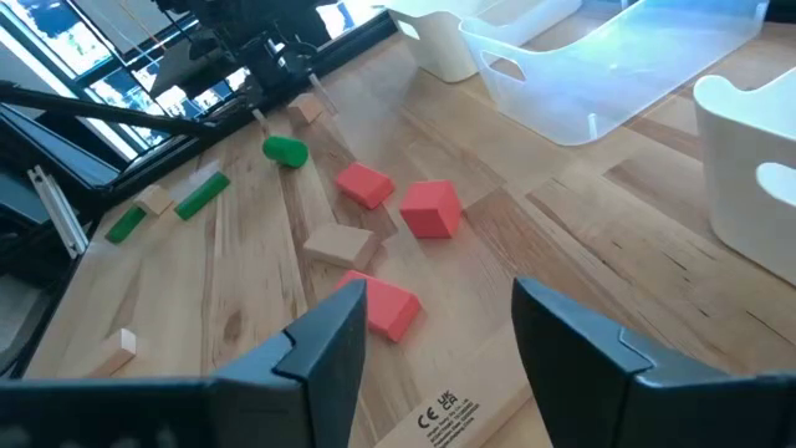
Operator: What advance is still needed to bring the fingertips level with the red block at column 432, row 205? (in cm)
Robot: The forward offset of the red block at column 432, row 205 from the gripper's fingertips along the tool axis is 16.6cm.
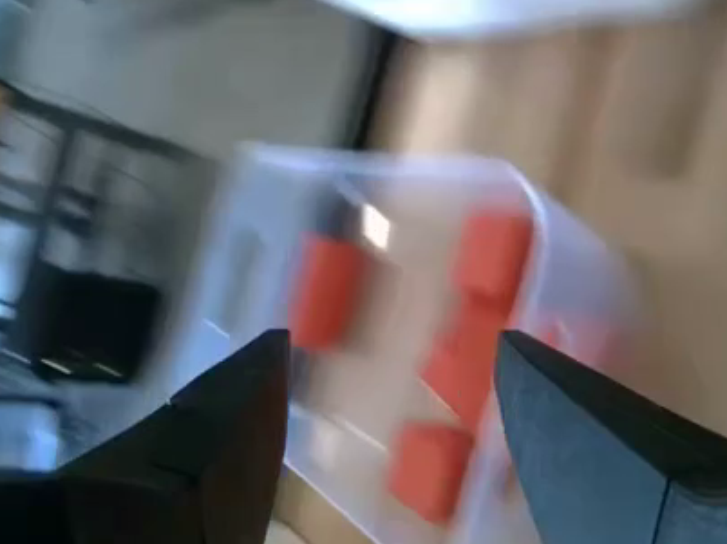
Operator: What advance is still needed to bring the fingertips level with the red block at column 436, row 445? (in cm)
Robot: The forward offset of the red block at column 436, row 445 from the gripper's fingertips along the tool axis is 9.2cm.
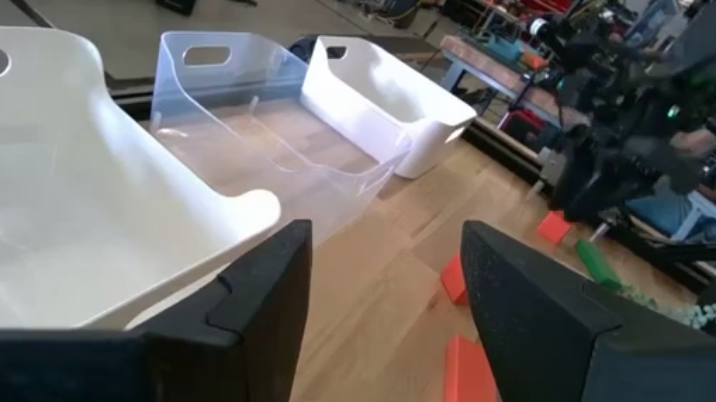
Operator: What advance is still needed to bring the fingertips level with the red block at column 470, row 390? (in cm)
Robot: The forward offset of the red block at column 470, row 390 from the gripper's fingertips along the tool axis is 11.7cm.
